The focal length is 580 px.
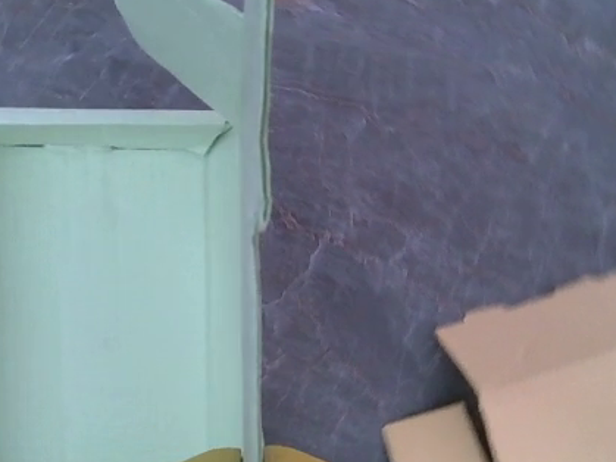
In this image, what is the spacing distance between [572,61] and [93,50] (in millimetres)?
234

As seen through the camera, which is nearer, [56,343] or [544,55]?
[56,343]

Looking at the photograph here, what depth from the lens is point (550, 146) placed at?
29.1cm

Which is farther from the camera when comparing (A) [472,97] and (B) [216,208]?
(A) [472,97]

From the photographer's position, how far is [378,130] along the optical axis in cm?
27.5

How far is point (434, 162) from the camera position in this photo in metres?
0.277

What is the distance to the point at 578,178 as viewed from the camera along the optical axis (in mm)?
290

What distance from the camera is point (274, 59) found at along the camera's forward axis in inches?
10.69

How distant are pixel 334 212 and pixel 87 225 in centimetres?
10.7

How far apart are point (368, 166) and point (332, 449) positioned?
0.126 metres

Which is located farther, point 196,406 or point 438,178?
point 438,178

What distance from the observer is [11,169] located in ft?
0.742

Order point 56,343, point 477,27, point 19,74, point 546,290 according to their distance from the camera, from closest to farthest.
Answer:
point 56,343
point 19,74
point 546,290
point 477,27

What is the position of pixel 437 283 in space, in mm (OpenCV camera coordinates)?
(58, 24, 265)

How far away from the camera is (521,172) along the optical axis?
0.934ft

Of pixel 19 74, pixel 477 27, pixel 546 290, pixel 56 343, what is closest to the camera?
pixel 56 343

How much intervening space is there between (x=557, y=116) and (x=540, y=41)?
40mm

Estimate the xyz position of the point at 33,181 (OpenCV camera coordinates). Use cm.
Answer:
(-11.3, -2.0, 22.7)

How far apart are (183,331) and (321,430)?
7.2 centimetres

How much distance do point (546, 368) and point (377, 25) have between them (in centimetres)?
17.3

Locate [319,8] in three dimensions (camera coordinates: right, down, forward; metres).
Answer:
(0.005, -0.107, 0.282)

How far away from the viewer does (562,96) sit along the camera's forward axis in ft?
0.977

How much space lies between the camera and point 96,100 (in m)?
0.251
